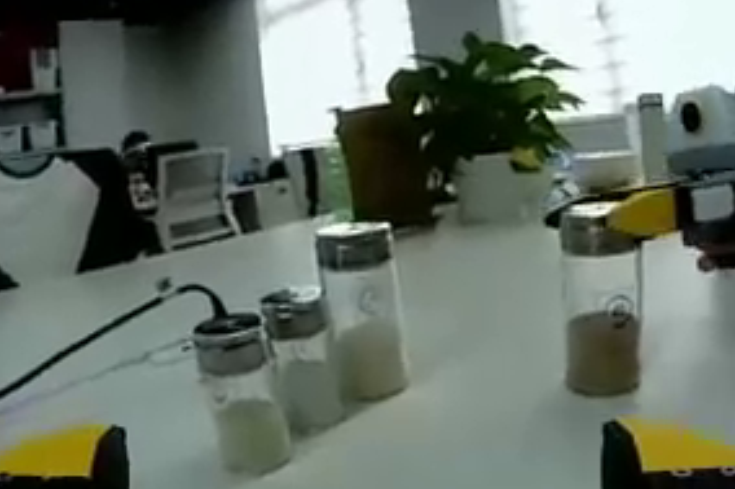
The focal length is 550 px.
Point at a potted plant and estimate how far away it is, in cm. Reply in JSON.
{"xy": [487, 104], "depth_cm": 102.0}
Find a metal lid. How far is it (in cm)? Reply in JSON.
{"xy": [348, 247], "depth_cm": 36.6}
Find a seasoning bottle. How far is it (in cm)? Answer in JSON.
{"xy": [601, 260], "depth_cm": 30.5}
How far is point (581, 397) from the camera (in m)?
0.33
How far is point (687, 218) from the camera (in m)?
0.30
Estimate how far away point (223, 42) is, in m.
4.78
